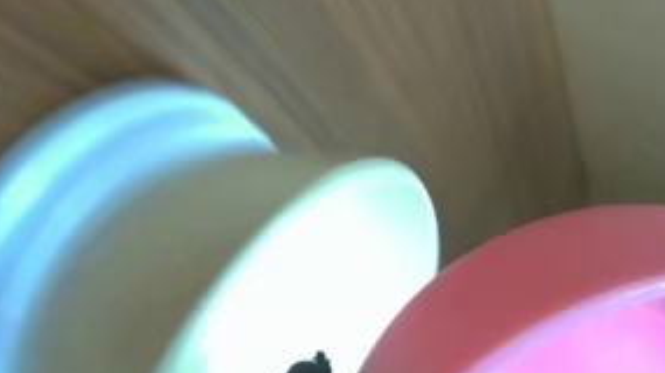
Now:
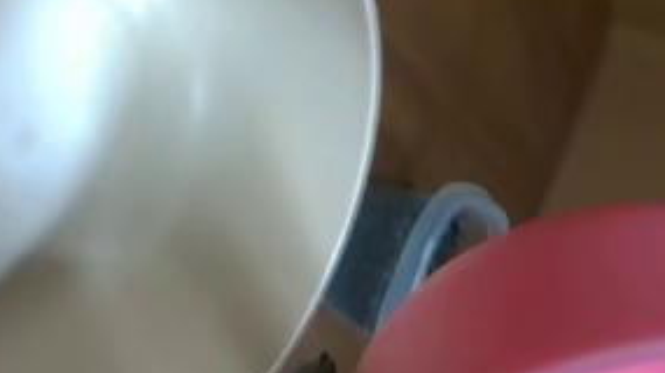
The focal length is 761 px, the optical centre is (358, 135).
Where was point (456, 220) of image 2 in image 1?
out of view
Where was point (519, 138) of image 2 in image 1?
hidden
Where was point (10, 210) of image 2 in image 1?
out of view
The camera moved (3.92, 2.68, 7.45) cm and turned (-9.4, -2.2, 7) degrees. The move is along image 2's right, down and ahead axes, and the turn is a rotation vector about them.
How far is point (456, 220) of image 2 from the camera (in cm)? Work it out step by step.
In image 1: out of view, so can't triangulate
Estimated depth ≈ 47.8 cm
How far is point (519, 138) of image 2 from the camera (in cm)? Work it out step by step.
In image 1: hidden, so can't triangulate
Estimated depth ≈ 75.6 cm
